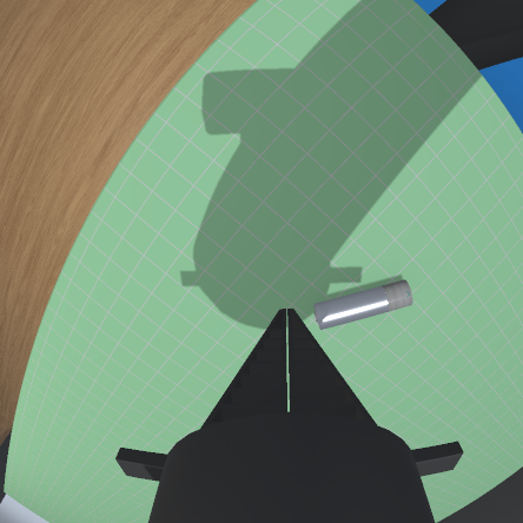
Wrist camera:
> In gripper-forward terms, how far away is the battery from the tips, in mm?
Close to 24 mm.
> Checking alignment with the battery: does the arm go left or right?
I'm going with right.
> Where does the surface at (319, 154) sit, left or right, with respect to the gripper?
Should be right.
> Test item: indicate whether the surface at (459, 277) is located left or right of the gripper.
I'd say right.
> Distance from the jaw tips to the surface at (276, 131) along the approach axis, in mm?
45 mm more.
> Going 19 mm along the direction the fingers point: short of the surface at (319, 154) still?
Yes.
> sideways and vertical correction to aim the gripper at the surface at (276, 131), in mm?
Correction is 6 mm to the left and 99 mm up.
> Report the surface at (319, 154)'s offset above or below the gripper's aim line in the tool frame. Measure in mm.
85 mm up.
